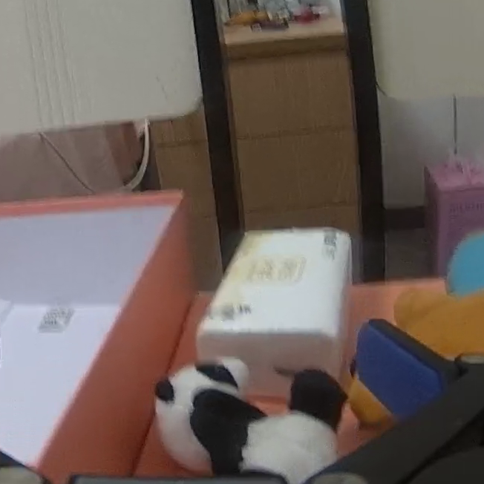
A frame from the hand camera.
1. Using clock directions with 12 straight ahead, is the salmon-pink box located at (x=85, y=288) nearer 9 o'clock or 3 o'clock for someone behind the camera facing the same way?
9 o'clock
2. Pushing it toward the image centre, which direction does the salmon-pink box located at (x=85, y=288) go: left or right?
right
